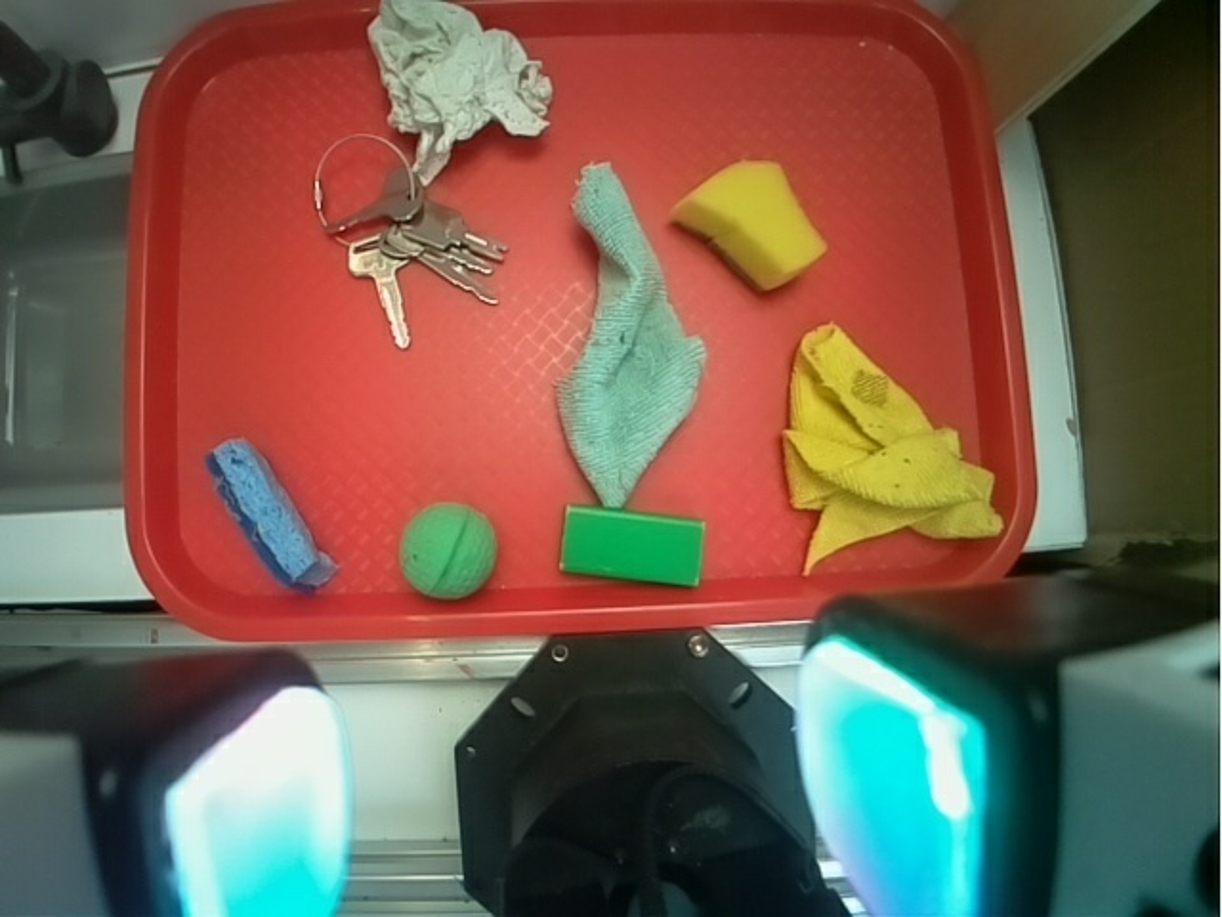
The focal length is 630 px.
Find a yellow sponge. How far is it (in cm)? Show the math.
Location: (751, 224)
Endpoints: (714, 174), (786, 282)
Size in the image = √((786 − 714)² + (282 − 174)²) = 130 px
Real size ≈ 5.6 cm
Depth = focal length × real size / size in the image = 630 × 5.6 / 130 = 27.1 cm
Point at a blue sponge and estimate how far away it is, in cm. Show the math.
Location: (268, 512)
Endpoints: (222, 446), (315, 588)
Size in the image = √((315 − 222)² + (588 − 446)²) = 170 px
Real size ≈ 7.2 cm
Depth = focal length × real size / size in the image = 630 × 7.2 / 170 = 26.7 cm
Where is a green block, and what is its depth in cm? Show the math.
Location: (632, 545)
Endpoints: (561, 537), (703, 555)
Size in the image = √((703 − 561)² + (555 − 537)²) = 143 px
Real size ≈ 6.0 cm
Depth = focal length × real size / size in the image = 630 × 6.0 / 143 = 26.4 cm
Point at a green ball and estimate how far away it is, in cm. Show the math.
Location: (449, 551)
Endpoints: (400, 551), (497, 551)
Size in the image = 497 − 400 = 97 px
Real size ≈ 3.9 cm
Depth = focal length × real size / size in the image = 630 × 3.9 / 97 = 25.3 cm
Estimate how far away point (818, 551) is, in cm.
27.9
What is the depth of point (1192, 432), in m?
0.25
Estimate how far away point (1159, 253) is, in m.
0.25
